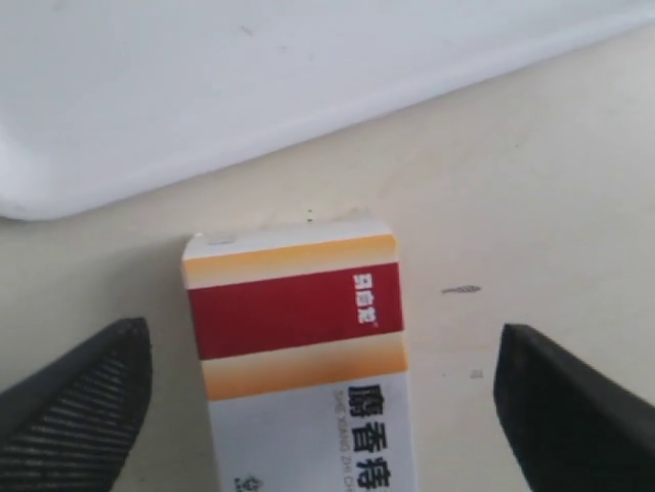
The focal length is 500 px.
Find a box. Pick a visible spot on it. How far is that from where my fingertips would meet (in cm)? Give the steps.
Where the fingertips would meet: pixel (332, 357), depth ~ 12.0 cm
Box: pixel (297, 308), depth ~ 13.7 cm
Forward = object depth - fingertip depth = 13.7 - 12.0 = 1.7 cm
Right of the fingertips ~ -0.9 cm
Down from the fingertips ~ -0.9 cm
Total distance = sqrt(forward**2 + right**2 + down**2) = sqrt(1.7**2 + (-0.9)**2 + (-0.9)**2) = 2.1 cm
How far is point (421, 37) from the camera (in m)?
0.157
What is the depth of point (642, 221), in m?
0.178
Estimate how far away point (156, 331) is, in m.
0.165
